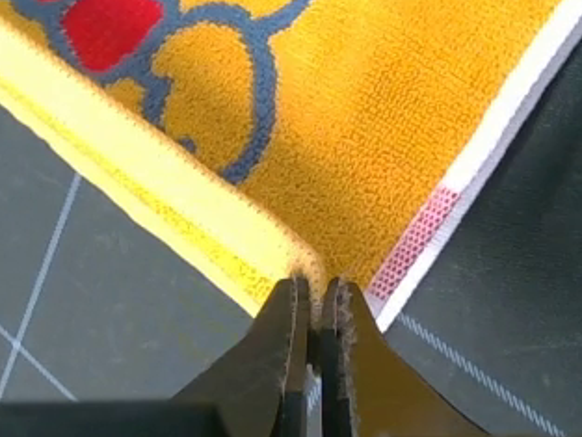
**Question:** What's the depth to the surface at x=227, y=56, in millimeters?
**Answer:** Approx. 196 millimetres

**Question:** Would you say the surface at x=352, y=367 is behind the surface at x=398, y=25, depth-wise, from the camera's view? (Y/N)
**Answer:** N

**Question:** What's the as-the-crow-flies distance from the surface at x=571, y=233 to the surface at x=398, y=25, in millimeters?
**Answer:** Approx. 65 millimetres

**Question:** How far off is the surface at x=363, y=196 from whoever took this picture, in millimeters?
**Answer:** Approx. 176 millimetres

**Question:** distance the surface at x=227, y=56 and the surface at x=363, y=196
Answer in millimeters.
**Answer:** Approx. 55 millimetres

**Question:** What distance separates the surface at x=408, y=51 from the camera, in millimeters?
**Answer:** Approx. 175 millimetres

